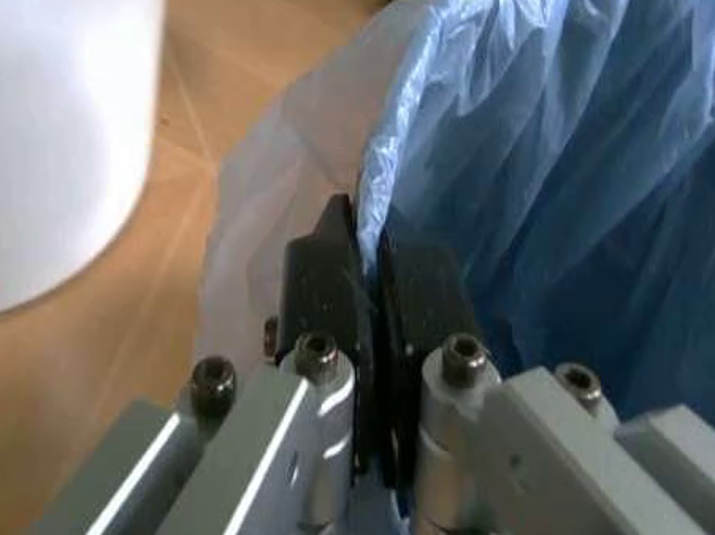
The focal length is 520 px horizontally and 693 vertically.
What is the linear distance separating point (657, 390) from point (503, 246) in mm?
88

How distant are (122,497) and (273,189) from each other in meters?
0.099

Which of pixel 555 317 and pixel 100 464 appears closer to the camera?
pixel 100 464

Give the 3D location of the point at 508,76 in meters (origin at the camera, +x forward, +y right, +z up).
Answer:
(0.175, 0.051, 0.049)

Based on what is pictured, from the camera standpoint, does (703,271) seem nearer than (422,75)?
No

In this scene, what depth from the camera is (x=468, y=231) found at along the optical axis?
0.734 ft

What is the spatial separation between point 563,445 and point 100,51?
13.64 inches

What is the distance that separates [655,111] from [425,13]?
118 millimetres

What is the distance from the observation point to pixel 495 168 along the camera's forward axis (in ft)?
0.666

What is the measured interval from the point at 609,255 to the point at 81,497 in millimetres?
226

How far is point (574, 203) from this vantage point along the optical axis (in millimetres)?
224

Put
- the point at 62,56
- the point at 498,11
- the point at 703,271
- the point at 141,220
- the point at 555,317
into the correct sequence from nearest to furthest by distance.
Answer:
the point at 498,11 → the point at 703,271 → the point at 555,317 → the point at 62,56 → the point at 141,220

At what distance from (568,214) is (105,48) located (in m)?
0.294

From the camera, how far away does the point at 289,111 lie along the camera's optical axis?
0.166 meters

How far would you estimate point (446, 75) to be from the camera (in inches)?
6.13

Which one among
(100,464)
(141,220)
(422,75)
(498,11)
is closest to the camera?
(100,464)

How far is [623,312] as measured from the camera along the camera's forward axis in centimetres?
24.6

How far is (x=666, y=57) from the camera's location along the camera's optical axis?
0.191 metres

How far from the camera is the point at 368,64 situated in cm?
14.4

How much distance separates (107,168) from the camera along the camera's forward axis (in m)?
0.399

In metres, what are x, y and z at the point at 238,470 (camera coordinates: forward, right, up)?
(0.072, -0.017, -0.021)

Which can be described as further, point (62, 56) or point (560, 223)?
point (62, 56)

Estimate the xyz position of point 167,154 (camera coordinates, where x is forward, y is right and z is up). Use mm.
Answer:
(539, -208, 93)
